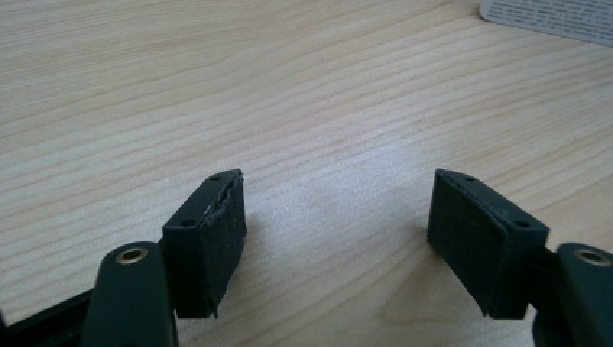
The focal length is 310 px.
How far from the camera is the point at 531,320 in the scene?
0.090 meters

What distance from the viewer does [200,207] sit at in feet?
0.233

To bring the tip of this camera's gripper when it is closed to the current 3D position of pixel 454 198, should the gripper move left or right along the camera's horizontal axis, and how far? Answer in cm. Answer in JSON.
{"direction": "right", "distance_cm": 2.8}

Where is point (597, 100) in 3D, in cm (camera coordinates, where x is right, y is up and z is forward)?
(12.7, 3.2, 13.6)

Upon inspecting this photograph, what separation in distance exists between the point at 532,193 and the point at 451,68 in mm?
67

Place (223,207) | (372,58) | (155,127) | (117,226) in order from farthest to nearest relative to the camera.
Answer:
(372,58)
(155,127)
(117,226)
(223,207)

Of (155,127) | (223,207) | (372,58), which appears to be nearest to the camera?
(223,207)

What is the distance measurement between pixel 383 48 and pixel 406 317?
0.121m

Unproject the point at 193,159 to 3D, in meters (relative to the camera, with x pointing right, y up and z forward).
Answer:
(-0.044, 0.005, 0.122)

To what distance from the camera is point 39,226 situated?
4.29 inches

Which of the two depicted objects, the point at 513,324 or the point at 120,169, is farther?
the point at 120,169

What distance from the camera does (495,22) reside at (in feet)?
0.538

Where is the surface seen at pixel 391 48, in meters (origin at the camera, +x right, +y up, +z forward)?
(0.042, 0.062, 0.154)

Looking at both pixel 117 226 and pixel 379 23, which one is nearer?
pixel 117 226

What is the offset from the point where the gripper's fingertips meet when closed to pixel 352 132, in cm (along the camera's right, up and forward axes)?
(0.9, 2.4, 1.5)

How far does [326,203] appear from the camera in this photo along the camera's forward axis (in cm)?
11.3

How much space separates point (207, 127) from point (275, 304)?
2.96 inches

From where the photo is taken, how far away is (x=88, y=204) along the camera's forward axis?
0.113 m

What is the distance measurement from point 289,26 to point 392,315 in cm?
14.2

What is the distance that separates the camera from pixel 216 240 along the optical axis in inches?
2.79

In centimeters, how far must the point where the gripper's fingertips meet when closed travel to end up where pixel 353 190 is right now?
0.8

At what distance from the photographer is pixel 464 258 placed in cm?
7.6

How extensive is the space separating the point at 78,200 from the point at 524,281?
138 mm

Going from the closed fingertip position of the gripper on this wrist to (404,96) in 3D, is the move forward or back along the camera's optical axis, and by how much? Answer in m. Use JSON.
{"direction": "forward", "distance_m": 0.025}

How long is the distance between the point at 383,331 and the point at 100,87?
0.154m

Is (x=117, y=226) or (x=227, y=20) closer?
(x=117, y=226)

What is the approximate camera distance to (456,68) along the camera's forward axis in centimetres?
14.7
